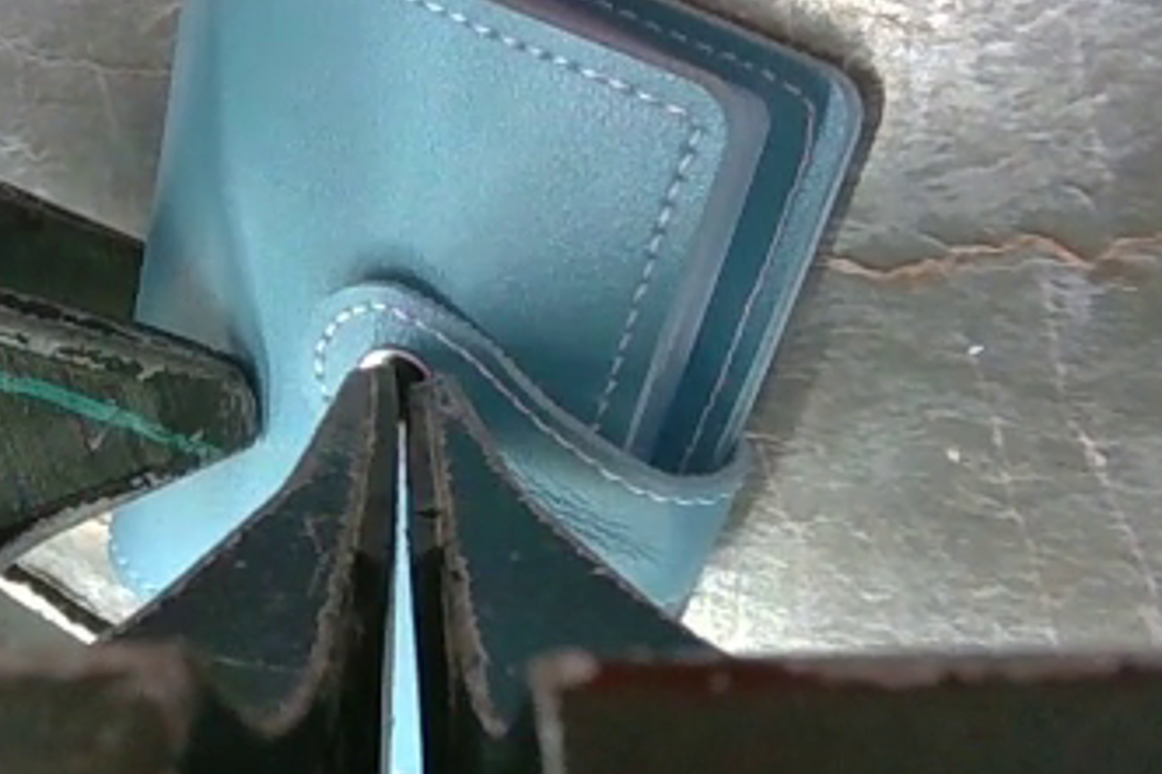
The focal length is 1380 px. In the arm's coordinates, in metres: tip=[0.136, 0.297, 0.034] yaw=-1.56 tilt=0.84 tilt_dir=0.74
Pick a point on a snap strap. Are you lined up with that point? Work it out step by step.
Snap strap: at (512, 383)
Spot straight below the gripper: (520, 337)
Gap right in the image ≈ 0.012 m
Gap up in the image ≈ 0.004 m
Image right, in the arm's axes = (cos(yaw), sin(yaw)) = (cos(-1.56), sin(-1.56)) = (0.011, -1.000)
Image up, in the arm's axes = (-sin(yaw), cos(yaw)) = (1.000, 0.011)
Move = gap right * image right + gap up * image up = 0.012 * (0.011, -1.000) + 0.004 * (1.000, 0.011) = (0.004, -0.012) m
Target = tip + move = (0.136, 0.297) + (0.004, -0.012) = (0.140, 0.285) m
Length of the move = sqrt(0.004^2 + (-0.012)^2) = 0.013 m
Lined up (within 0.02 m)? 0.013 < 0.02, so yes
